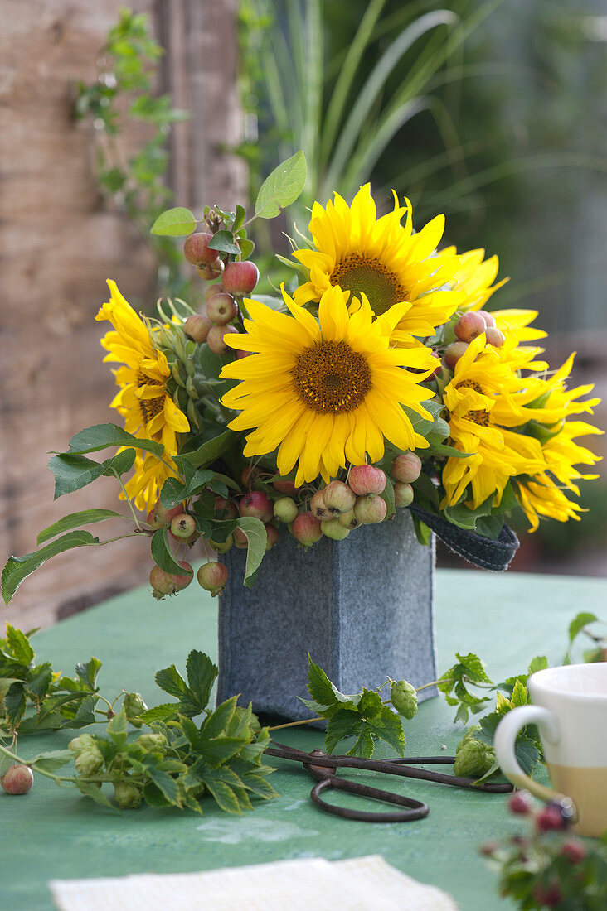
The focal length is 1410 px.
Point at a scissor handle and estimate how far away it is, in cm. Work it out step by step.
Location: (365, 792)
Edge pixels: (313, 788), (426, 816)
Size in pixels = sqrt((426 - 313)**2 + (816 - 788)**2) = 116 px
Actual size ~ 7.1 cm
Depth = focal length * actual size / size in pixels = 1410 * 7.1 / 116 = 86.3 cm
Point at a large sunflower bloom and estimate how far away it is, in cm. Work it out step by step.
Location: (143, 397)
Edge pixels: (114, 281), (153, 503)
Size in pixels = sqrt((153 - 114)**2 + (503 - 281)**2) = 225 px
Actual size ~ 15.1 cm
Depth = focal length * actual size / size in pixels = 1410 * 15.1 / 225 = 94.6 cm
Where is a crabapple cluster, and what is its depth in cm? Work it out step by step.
Location: (217, 292)
Edge pixels: (211, 234), (219, 354)
Size in pixels = sqrt((219 - 211)**2 + (354 - 234)**2) = 120 px
Actual size ~ 7.9 cm
Depth = focal length * actual size / size in pixels = 1410 * 7.9 / 120 = 92.8 cm
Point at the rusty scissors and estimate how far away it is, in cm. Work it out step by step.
Location: (389, 766)
Edge pixels: (264, 754), (511, 790)
Size in pixels = sqrt((511 - 264)**2 + (790 - 754)**2) = 250 px
Actual size ~ 15.7 cm
Depth = focal length * actual size / size in pixels = 1410 * 15.7 / 250 = 88.5 cm
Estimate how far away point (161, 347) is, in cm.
94.3
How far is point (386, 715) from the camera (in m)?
0.911
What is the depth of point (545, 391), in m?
0.964
